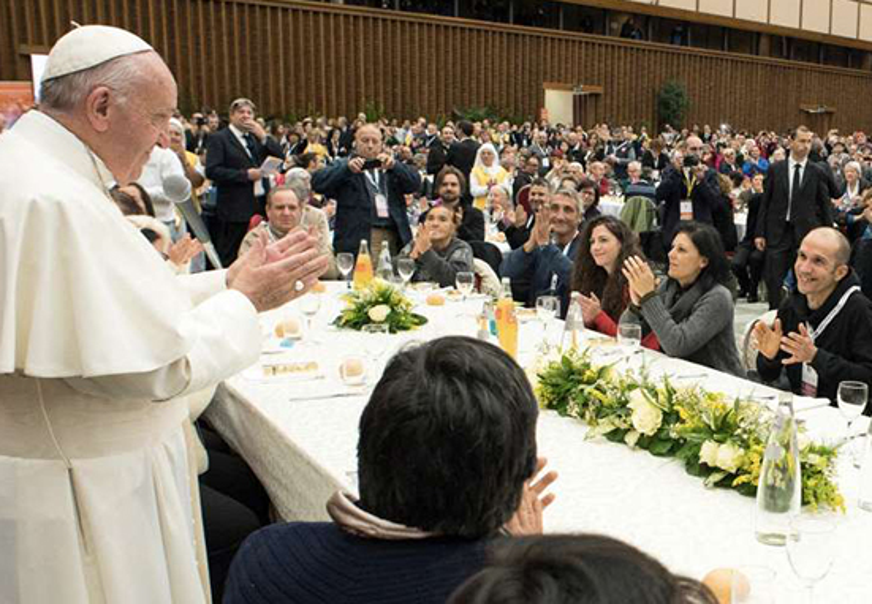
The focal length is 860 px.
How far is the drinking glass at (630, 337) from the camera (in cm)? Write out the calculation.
Edge pixels: (629, 322), (629, 356)
True size ≈ 11.2 cm
Size in the image = 356 - 322 = 34 px
Depth = focal length * true size / size in the image = 860 * 11.2 / 34 = 283.3 cm
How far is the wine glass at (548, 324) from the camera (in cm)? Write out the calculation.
Edge pixels: (547, 294), (547, 353)
True size ≈ 23.4 cm
Size in the image = 353 - 294 = 59 px
Depth = focal length * true size / size in the image = 860 * 23.4 / 59 = 341.1 cm
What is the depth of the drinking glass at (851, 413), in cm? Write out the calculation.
Edge pixels: (846, 380), (846, 447)
True size ≈ 16.7 cm
Size in the image = 447 - 380 = 67 px
Depth = focal length * true size / size in the image = 860 * 16.7 / 67 = 214.4 cm
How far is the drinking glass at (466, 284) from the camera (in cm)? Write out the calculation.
Edge pixels: (464, 271), (464, 301)
True size ≈ 14.2 cm
Size in the image = 301 - 271 = 30 px
Depth = focal length * true size / size in the image = 860 * 14.2 / 30 = 407.1 cm
